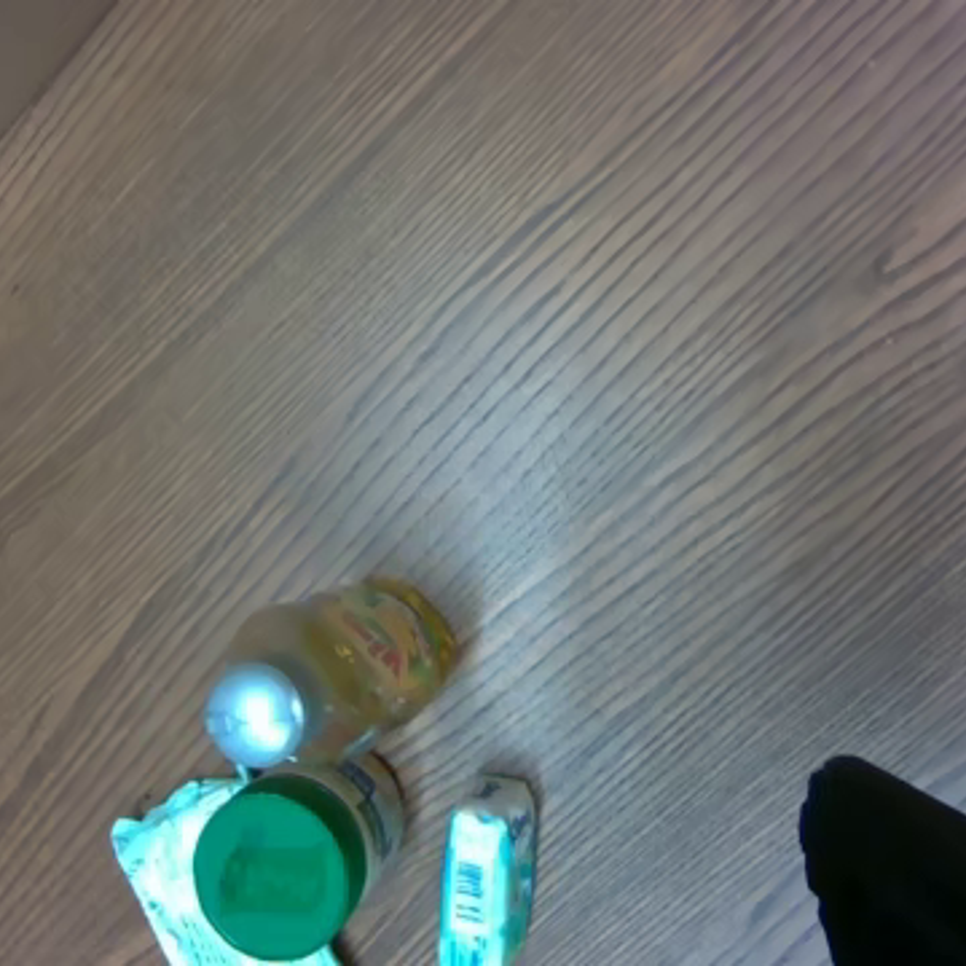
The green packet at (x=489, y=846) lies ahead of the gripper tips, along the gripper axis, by 18.1 cm.
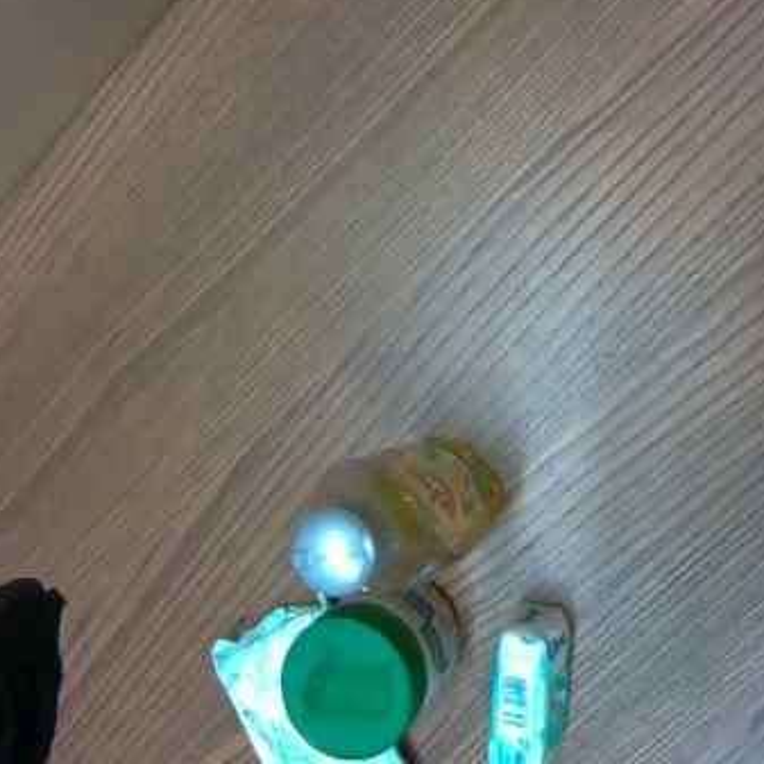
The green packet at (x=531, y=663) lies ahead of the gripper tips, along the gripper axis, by 18.1 cm.
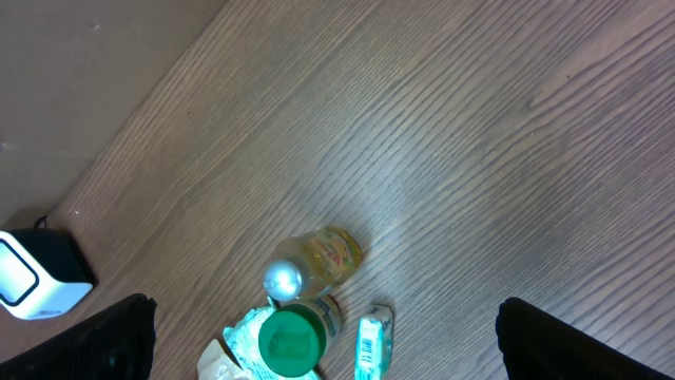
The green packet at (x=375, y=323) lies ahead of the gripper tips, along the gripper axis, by 18.5 cm.
